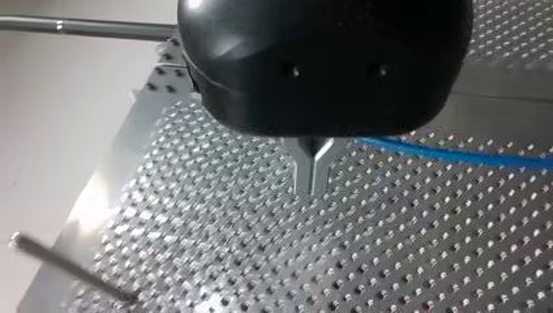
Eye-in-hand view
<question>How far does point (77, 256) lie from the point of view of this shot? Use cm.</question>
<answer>42.9 centimetres.</answer>
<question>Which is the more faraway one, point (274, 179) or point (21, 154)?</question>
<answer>Point (21, 154).</answer>
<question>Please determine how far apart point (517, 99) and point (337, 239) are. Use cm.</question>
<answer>26.8 centimetres.</answer>
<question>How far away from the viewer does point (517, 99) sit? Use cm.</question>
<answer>45.6 centimetres.</answer>
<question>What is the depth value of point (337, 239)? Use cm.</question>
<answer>39.8 centimetres.</answer>
